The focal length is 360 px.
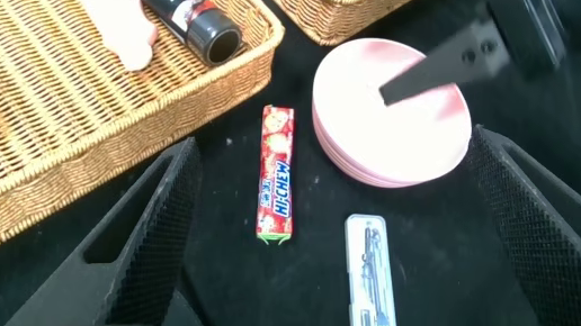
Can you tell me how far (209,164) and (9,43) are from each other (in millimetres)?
215

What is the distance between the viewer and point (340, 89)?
0.335 meters

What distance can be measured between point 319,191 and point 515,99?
0.989 ft

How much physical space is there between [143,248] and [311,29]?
384 millimetres

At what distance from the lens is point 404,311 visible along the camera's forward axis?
305 millimetres

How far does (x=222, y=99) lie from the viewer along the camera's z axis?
33.9 centimetres

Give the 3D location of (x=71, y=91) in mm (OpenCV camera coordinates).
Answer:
(-195, -64, 329)

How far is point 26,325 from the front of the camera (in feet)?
0.210

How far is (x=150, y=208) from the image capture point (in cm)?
8.8

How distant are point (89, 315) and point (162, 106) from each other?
0.757 feet

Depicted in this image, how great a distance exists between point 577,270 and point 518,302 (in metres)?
0.316

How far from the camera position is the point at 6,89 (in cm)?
31.8

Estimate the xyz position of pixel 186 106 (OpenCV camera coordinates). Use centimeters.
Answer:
(-8.6, -4.7, 30.4)

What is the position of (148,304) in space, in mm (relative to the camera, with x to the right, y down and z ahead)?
(-31, 31, 82)

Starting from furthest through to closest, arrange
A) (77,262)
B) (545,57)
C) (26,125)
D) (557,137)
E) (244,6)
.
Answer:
(557,137)
(244,6)
(26,125)
(545,57)
(77,262)

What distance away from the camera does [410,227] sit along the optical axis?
0.342m

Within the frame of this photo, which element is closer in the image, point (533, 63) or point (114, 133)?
point (533, 63)

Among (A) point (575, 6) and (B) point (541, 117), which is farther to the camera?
(B) point (541, 117)

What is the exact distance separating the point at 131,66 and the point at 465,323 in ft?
1.233

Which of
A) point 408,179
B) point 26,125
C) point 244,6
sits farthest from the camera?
point 244,6

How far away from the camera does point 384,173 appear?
289 mm

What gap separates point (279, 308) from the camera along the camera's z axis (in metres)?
0.288
